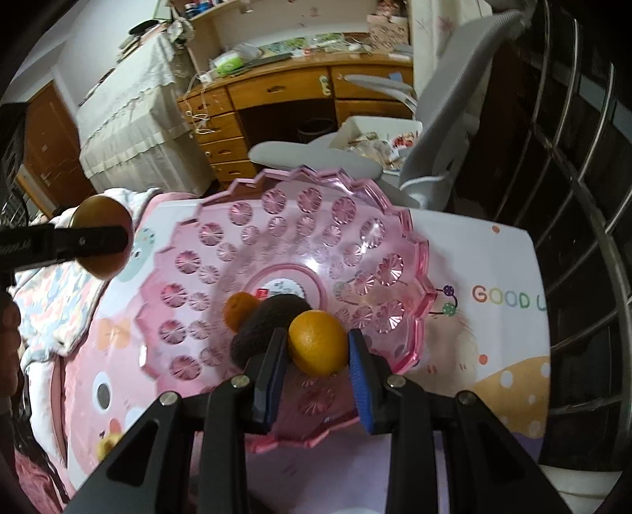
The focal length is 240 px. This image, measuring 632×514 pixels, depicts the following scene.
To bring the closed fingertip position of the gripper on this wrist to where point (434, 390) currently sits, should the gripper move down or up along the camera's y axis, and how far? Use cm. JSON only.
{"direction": "down", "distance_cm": 6.7}

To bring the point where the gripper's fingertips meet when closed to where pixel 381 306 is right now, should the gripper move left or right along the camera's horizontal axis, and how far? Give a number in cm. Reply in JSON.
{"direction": "right", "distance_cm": 5.1}

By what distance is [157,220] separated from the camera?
37.5cm

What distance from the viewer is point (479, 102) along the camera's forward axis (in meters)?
0.411

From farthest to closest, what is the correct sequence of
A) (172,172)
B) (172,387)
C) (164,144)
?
(172,172) > (164,144) > (172,387)

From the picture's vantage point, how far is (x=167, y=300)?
21.4cm

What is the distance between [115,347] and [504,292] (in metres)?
0.509

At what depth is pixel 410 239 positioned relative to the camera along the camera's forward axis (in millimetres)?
183

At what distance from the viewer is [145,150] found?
1.062 m

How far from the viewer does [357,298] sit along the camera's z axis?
0.220 m

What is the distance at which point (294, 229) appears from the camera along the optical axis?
0.878 ft

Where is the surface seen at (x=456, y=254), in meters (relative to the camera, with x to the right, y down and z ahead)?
(0.157, -0.020, 0.240)

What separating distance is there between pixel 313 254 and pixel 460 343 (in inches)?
6.98

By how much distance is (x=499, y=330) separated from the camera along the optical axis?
187 mm

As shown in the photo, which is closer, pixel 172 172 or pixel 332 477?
pixel 332 477

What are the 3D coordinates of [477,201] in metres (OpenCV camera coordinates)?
(0.560, -0.246, 0.684)

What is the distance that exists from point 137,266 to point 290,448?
0.356 m

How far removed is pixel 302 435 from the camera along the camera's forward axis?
0.122 meters

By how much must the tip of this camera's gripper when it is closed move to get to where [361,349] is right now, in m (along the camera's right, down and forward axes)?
(0.017, -0.004, -0.032)

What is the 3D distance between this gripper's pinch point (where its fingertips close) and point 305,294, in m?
0.117

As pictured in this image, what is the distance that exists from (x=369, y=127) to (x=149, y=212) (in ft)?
2.459

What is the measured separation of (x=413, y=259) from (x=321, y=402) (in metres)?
0.123

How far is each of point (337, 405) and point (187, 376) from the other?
131 millimetres

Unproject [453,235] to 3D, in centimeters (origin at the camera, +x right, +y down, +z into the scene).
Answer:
(16.2, -4.4, 25.3)

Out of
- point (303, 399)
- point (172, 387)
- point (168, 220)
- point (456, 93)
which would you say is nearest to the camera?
point (303, 399)

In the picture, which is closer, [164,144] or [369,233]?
[369,233]

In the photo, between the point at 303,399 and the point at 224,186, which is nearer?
the point at 303,399
